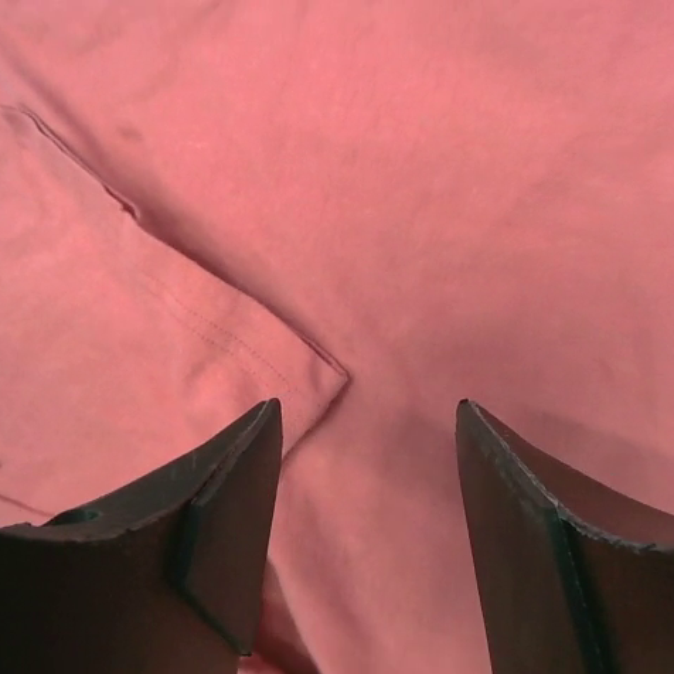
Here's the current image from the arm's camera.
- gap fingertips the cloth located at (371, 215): 3.1 inches.
